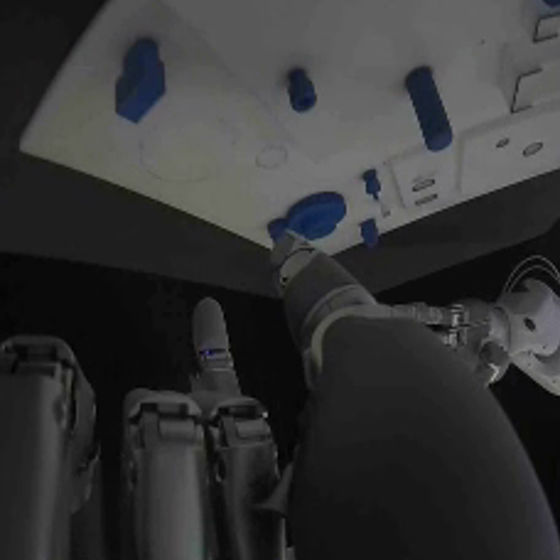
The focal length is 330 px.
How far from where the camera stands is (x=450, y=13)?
139 millimetres

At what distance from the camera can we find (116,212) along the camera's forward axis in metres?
0.255

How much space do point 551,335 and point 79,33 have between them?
564mm

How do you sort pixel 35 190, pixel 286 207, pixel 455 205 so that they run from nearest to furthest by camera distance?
pixel 35 190 < pixel 286 207 < pixel 455 205

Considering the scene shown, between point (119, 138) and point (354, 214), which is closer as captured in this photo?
point (119, 138)

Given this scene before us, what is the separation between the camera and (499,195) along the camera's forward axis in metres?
0.399

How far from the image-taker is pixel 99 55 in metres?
0.131

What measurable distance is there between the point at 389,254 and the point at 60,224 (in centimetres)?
48.3

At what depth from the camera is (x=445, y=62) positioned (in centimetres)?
16.7

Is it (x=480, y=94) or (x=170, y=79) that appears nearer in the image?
(x=170, y=79)

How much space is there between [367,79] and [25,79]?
177 millimetres

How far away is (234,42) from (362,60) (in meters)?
0.066

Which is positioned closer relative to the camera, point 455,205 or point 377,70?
point 377,70

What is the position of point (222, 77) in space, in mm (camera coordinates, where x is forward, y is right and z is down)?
(168, -31, -88)

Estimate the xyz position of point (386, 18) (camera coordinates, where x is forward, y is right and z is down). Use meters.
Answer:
(0.137, 0.049, -0.101)

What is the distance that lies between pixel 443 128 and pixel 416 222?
0.982 ft

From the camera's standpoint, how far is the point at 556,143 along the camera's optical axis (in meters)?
0.270

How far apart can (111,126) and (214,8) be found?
8.9 cm

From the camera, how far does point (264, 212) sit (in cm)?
31.7

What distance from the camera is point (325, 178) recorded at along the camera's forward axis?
11.34 inches

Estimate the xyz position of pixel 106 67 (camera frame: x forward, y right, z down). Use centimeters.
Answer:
(13.8, -8.2, -8.5)

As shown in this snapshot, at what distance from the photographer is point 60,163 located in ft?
0.584

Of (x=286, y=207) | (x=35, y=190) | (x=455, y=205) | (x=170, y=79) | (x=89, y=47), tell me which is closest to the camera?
(x=89, y=47)
